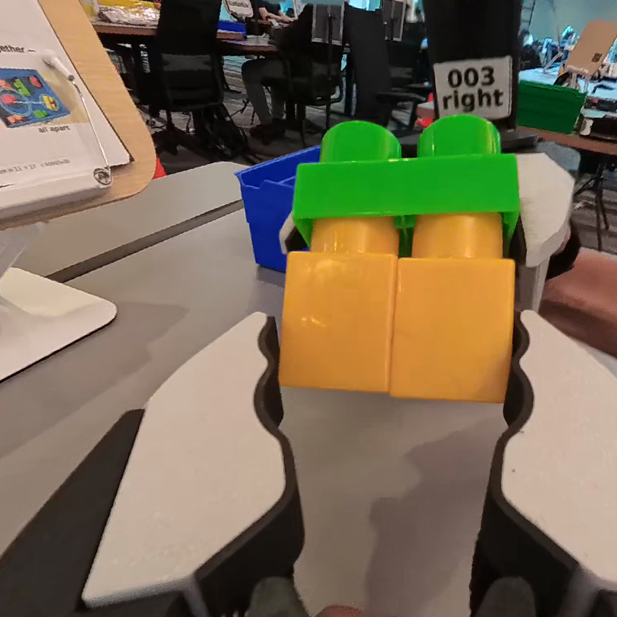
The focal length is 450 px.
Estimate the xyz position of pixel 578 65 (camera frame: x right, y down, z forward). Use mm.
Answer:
(1362, -1211, 2136)

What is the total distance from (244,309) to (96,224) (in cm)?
27.8

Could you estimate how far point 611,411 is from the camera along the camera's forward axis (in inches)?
3.01

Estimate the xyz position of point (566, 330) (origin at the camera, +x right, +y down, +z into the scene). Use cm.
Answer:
(18.6, 1.6, 29.2)

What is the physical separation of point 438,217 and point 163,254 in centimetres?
48.9

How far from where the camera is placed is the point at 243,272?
537mm

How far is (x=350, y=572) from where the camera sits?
0.765 ft

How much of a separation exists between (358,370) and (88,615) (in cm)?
7.5

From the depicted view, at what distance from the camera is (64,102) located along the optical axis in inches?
14.94

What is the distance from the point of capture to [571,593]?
0.175 ft

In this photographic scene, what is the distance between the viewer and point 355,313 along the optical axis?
119 millimetres

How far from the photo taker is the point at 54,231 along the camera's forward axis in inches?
24.09

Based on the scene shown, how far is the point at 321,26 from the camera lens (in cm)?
315.3

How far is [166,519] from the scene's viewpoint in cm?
7.1

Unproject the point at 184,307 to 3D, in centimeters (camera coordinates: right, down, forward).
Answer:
(-11.1, 0.3, 46.8)
